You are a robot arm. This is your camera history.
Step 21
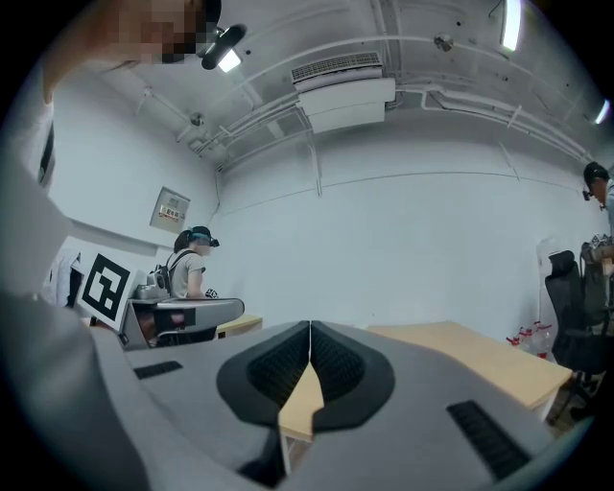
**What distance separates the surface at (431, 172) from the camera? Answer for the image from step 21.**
Close to 1.12 m.

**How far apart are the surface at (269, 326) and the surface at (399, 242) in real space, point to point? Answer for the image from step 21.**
Around 1.52 m, point to point.

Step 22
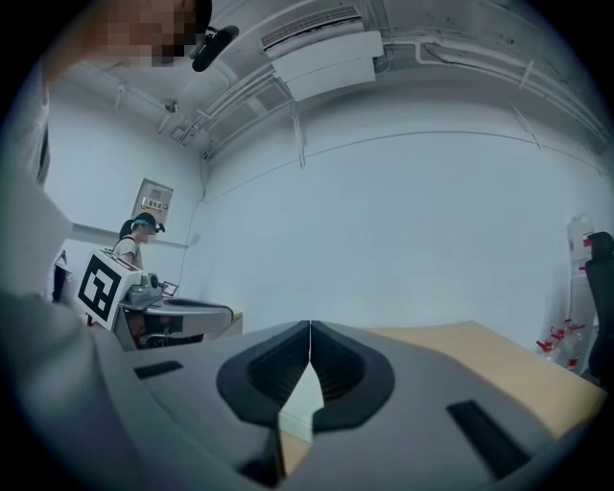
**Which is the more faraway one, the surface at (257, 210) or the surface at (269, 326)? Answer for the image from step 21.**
the surface at (257, 210)

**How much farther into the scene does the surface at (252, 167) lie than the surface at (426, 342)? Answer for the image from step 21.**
Looks like 1.44 m.

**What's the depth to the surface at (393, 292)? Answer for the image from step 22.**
That's 0.79 m.

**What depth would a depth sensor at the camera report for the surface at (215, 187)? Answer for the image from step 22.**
That's 1.80 m.

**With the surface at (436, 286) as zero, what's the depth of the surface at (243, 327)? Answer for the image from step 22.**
Something like 0.53 m.

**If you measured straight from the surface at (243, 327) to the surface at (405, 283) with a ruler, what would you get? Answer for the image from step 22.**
They're about 1.40 m apart.

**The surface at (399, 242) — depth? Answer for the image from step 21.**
About 1.14 m from the camera.

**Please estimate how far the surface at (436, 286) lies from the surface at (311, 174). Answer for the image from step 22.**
It's about 1.21 m.

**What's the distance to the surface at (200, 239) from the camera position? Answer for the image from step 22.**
The surface at (200, 239) sits about 1.74 m away.

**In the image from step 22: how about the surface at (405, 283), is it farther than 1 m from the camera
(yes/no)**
no

